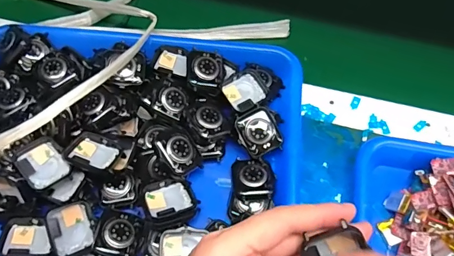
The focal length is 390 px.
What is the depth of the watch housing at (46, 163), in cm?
33.4
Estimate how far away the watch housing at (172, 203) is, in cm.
33.7
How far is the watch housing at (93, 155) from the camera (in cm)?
34.3
